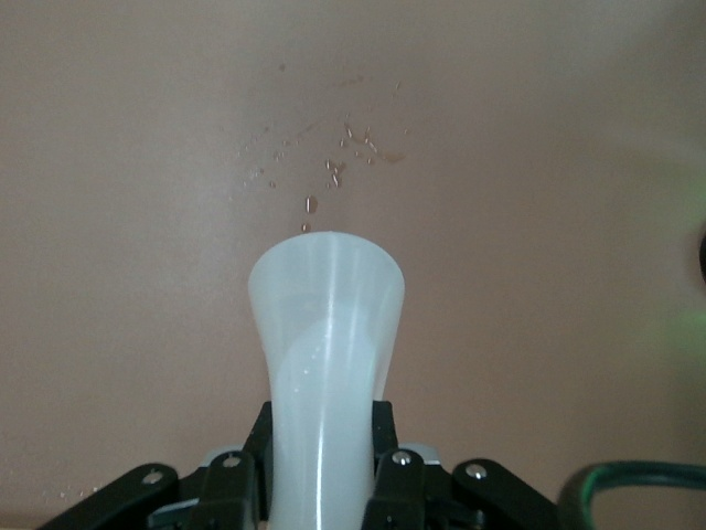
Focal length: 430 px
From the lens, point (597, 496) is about 453 millimetres away.
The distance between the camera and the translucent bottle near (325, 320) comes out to 157 millimetres.
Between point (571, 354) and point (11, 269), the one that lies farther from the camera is point (571, 354).
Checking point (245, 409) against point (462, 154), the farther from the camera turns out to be point (462, 154).
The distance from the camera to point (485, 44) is 549 millimetres.
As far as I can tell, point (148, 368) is 364 millimetres from the camera.
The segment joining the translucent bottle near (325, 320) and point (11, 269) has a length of 337 millimetres.
